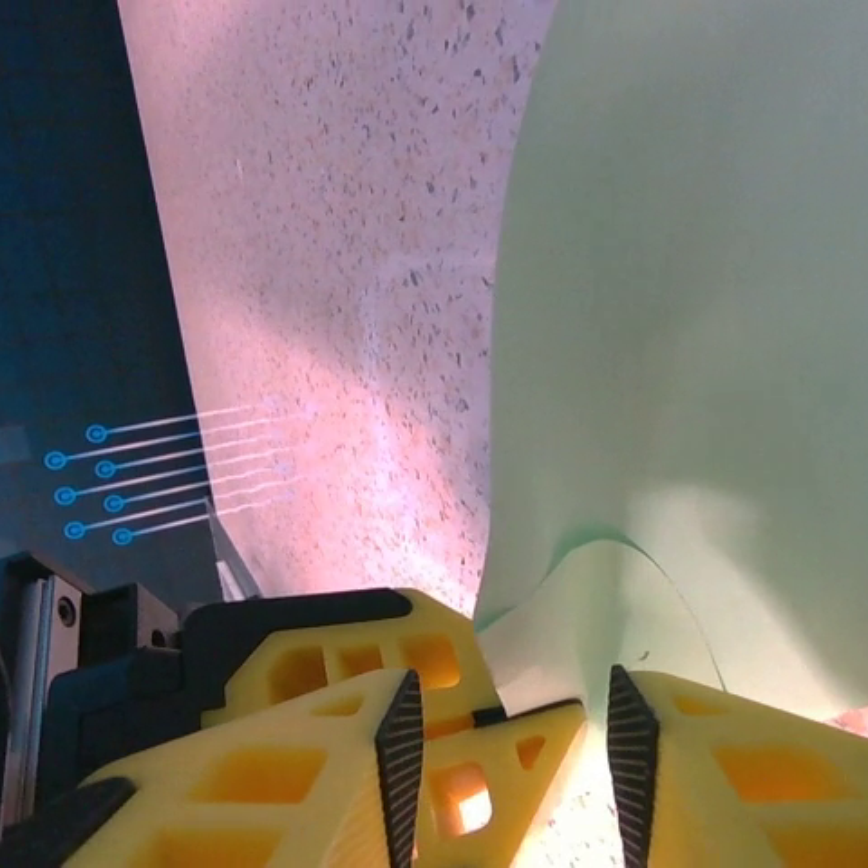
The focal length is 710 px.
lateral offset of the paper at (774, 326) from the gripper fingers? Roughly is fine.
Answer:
The horizontal offset in the image from the tool tip to the paper at (774, 326) is 0.04 metres to the right.
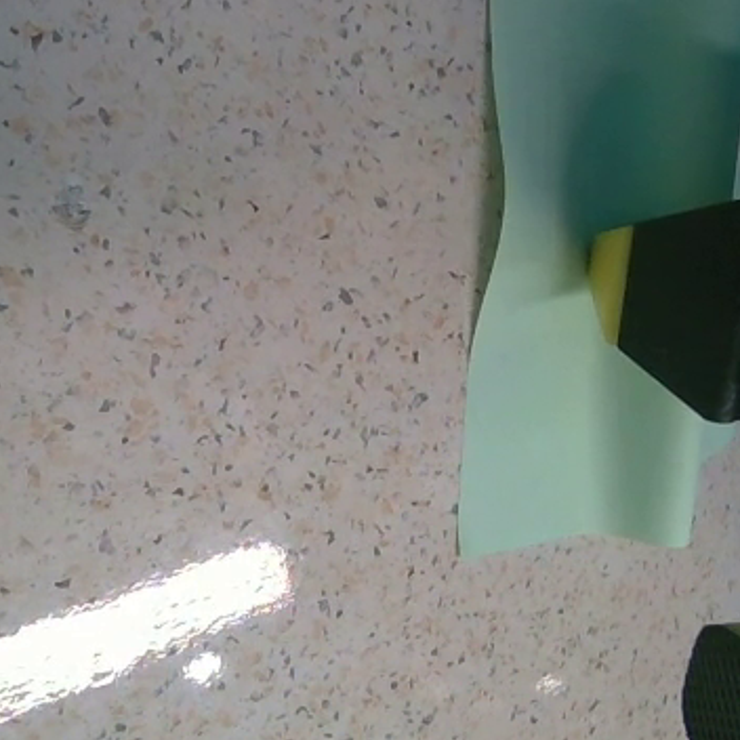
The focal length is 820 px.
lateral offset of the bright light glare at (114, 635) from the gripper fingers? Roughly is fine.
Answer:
The horizontal offset in the image from the tool tip to the bright light glare at (114, 635) is 0.04 metres to the left.
